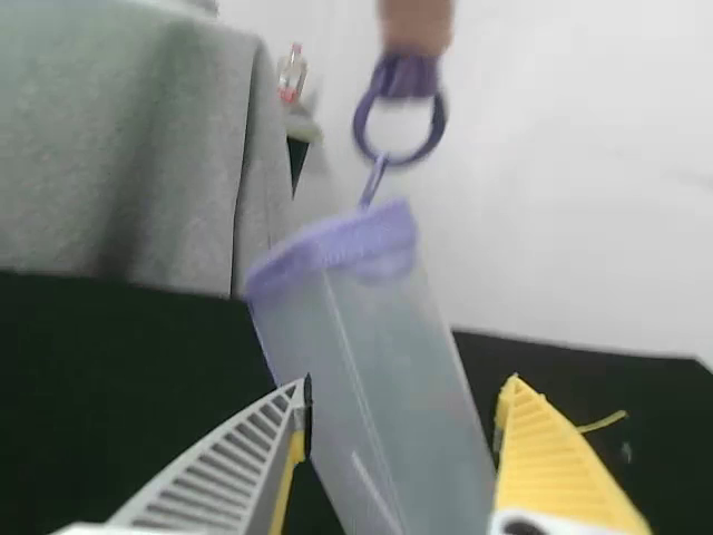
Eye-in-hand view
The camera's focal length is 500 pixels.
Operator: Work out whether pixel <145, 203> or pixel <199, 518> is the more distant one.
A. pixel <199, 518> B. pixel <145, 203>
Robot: B
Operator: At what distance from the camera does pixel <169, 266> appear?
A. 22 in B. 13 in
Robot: A
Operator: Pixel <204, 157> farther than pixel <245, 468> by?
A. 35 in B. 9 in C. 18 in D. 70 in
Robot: C
